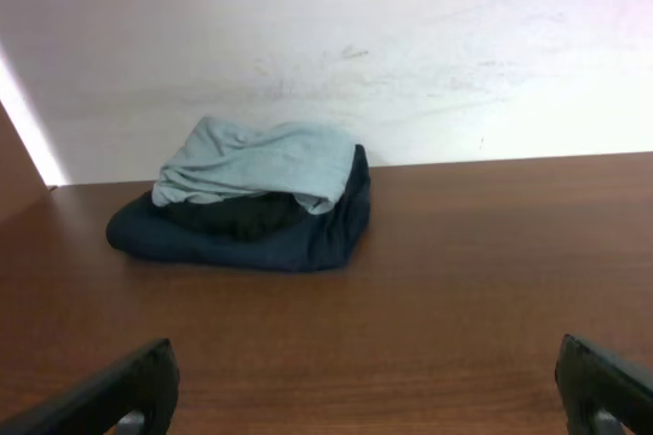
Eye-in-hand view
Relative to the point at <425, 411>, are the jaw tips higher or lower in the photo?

higher

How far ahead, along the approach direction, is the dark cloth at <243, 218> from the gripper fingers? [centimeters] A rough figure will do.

about 29 centimeters

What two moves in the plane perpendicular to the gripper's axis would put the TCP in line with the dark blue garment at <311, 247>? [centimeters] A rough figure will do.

6 centimeters left, then 13 centimeters down

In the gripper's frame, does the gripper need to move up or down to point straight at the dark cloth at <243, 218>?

down

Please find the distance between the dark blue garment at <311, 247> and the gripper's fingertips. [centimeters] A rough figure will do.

about 31 centimeters

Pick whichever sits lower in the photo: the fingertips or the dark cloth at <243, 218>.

the fingertips

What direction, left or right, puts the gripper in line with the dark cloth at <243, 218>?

left

